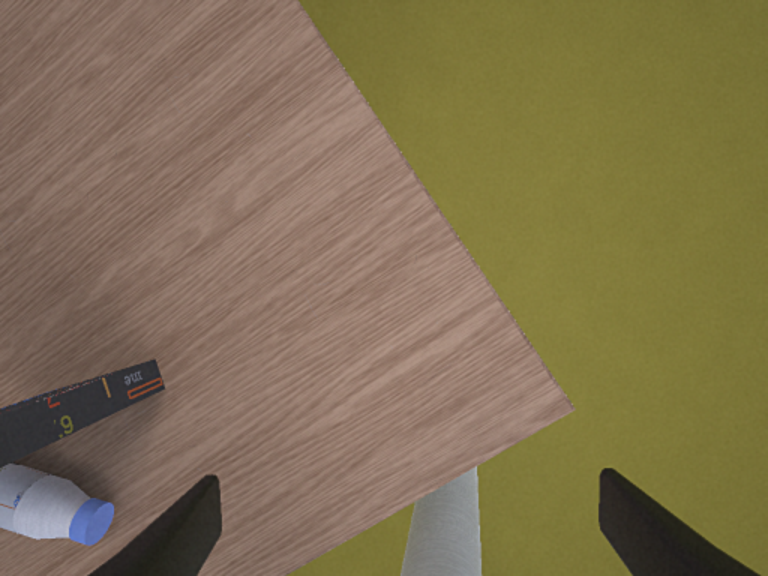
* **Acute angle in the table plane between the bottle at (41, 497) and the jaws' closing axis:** 13°
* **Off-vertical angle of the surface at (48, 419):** 0°
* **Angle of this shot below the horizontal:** 79°
